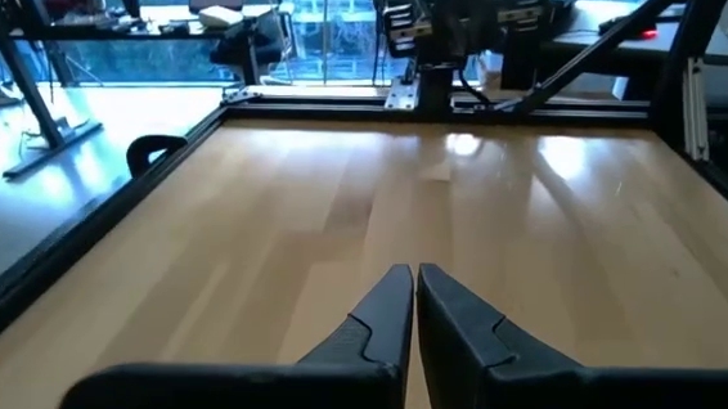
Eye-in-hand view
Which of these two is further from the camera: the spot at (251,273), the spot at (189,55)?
The spot at (189,55)
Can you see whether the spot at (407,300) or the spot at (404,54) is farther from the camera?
The spot at (404,54)
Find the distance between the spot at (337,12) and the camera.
3.067 meters
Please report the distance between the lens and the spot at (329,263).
0.416 meters
